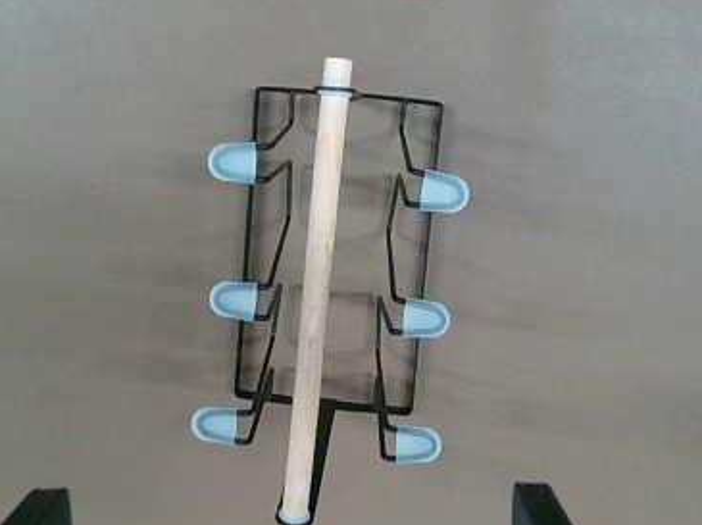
How far is the spot at 104,439 from me, looking through this camera (millimeters)? Number only.
575
what's the real distance the spot at 329,202 to the spot at 131,489
(in millimeters) Number only.
340
Depth reading at the spot at 168,222 (millimeters)? Number only.
537
